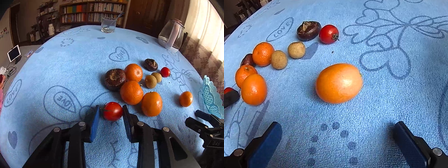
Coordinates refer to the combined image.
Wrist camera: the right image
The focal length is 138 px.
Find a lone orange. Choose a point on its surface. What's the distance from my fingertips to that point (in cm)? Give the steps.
Where the fingertips would meet: at (337, 122), depth ≈ 12.9 cm
Lone orange: at (339, 83), depth ≈ 11.7 cm
Ahead = object depth − fingertip depth = 11.7 − 12.9 = -1.2 cm
Right of the fingertips ≈ 0.1 cm
Down from the fingertips ≈ -3.7 cm
Total distance = √(ahead² + right² + down²) = √((-1.2)² + 0.1² + (-3.7)²) = 3.9 cm
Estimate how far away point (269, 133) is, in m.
0.09
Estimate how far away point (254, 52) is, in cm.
19.1
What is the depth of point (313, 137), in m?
0.12
